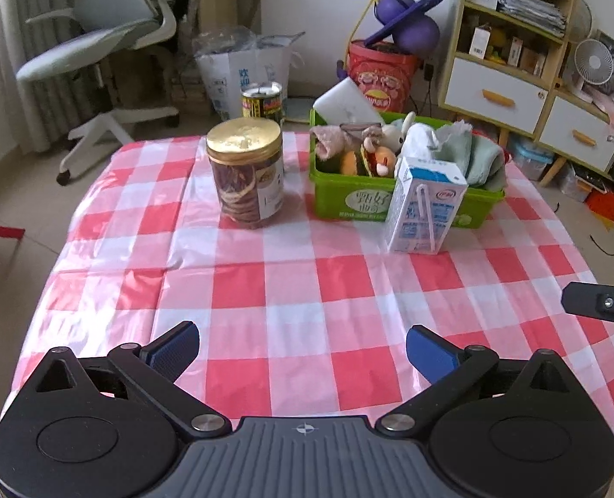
1. which of the blue-and-white milk carton near (426, 208) and the red drum near (381, 79) does the camera see from farther away
red drum
2. Estimate how far from the lens the paper bag near (241, 71) is. Answer in centimeters.
99.4
3. what is distance of the point at (485, 130) to the camera
Answer in centimeters.
103.2
4. The red-checked tablecloth near (306, 290) or the white foam block near (347, 103), farther from camera?
white foam block
5. How far back from the lens is the office chair near (103, 36)? Answer in centimeters.
66.9
6. The drink can near (263, 101) or the point at (154, 311): which one is farther away from the camera?
drink can near (263, 101)
7. The point at (343, 101) is further than the point at (409, 146) by how much? Answer in centimeters.
5.7
